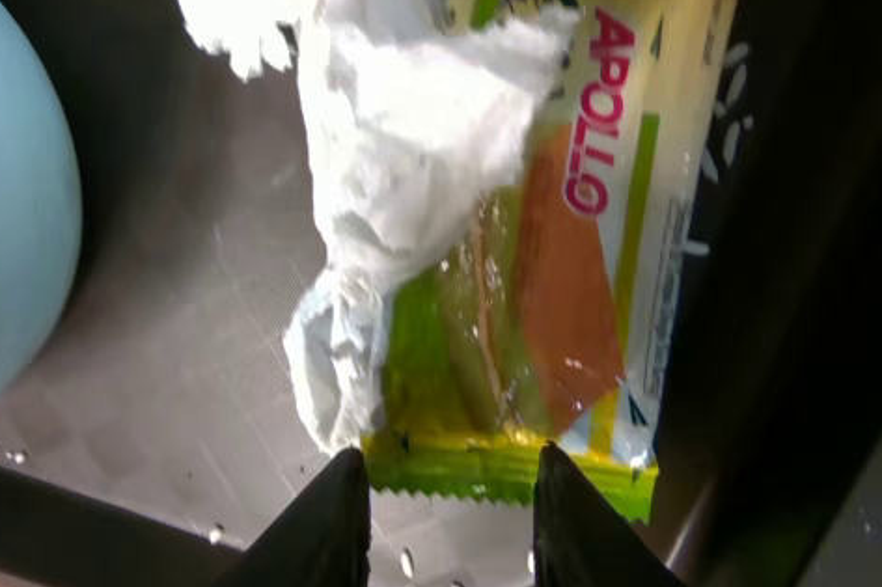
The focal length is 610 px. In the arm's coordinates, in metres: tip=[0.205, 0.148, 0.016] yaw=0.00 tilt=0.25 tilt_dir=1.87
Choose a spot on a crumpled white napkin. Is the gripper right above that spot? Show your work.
Crumpled white napkin: pixel (394, 133)
Spot straight below the gripper: (446, 475)
Offset right in the image ~ -0.008 m
Offset up in the image ~ 0.056 m
Image right, in the arm's axes = (cos(yaw), sin(yaw)) = (cos(0.00), sin(0.00)) = (1.000, 0.000)
Image up, in the arm's axes = (-sin(yaw), cos(yaw)) = (0.000, 1.000)
Move = offset right * image right + offset up * image up = -0.008 * (1.000, 0.000) + 0.056 * (0.000, 1.000) = (-0.008, 0.056) m
Goal = tip + move = (0.205, 0.148) + (-0.008, 0.056) = (0.197, 0.204) m
Distance to move = sqrt((-0.008)**2 + 0.056**2) = 0.057 m
Lined up (within 0.02 m)? 0.057 >= 0.02, so no
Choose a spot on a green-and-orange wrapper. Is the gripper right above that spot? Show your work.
Green-and-orange wrapper: pixel (543, 265)
Spot straight below the gripper: (446, 475)
Offset right in the image ~ 0.015 m
Offset up in the image ~ 0.036 m
Image right, in the arm's axes = (cos(yaw), sin(yaw)) = (cos(0.00), sin(0.00)) = (1.000, 0.000)
Image up, in the arm's axes = (-sin(yaw), cos(yaw)) = (0.000, 1.000)
Move = offset right * image right + offset up * image up = 0.015 * (1.000, 0.000) + 0.036 * (0.000, 1.000) = (0.015, 0.036) m
Goal = tip + move = (0.205, 0.148) + (0.015, 0.036) = (0.220, 0.184) m
Distance to move = sqrt(0.015**2 + 0.036**2) = 0.039 m
Lined up (within 0.02 m)? 0.039 >= 0.02, so no
